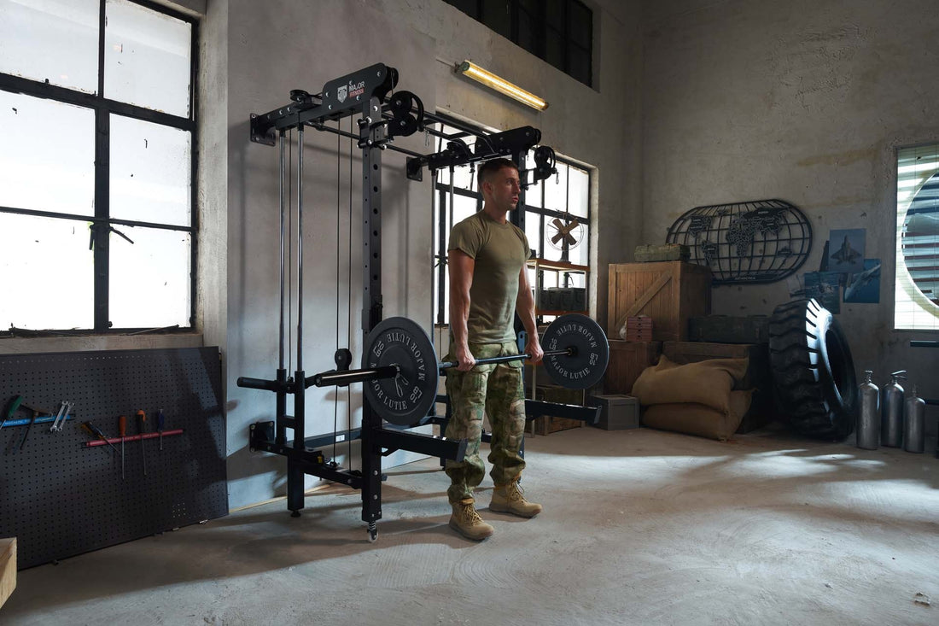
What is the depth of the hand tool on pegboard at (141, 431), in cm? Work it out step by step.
Opposite edges: (138, 409), (146, 475)
Physical size ≈ 31.0 cm
Size in pixels = √((146 − 138)² + (475 − 409)²) = 66 px
Focal length ≈ 600 px
Depth = focal length × physical size / size in pixels = 600 × 31.0 / 66 = 281.8 cm
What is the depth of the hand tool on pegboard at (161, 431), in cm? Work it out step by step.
Opposite edges: (161, 408), (160, 450)
Physical size ≈ 19.9 cm
Size in pixels = √((161 − 160)² + (450 − 408)²) = 42 px
Depth = focal length × physical size / size in pixels = 600 × 19.9 / 42 = 284.3 cm
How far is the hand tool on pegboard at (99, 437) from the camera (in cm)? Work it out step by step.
Opposite edges: (82, 422), (112, 449)
Physical size ≈ 17.9 cm
Size in pixels = √((112 − 82)² + (449 − 422)²) = 40 px
Depth = focal length × physical size / size in pixels = 600 × 17.9 / 40 = 268.5 cm
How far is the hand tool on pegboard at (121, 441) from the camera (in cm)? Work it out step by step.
Opposite edges: (122, 414), (122, 480)
Physical size ≈ 29.8 cm
Size in pixels = 480 − 414 = 66 px
Depth = focal length × physical size / size in pixels = 600 × 29.8 / 66 = 270.9 cm
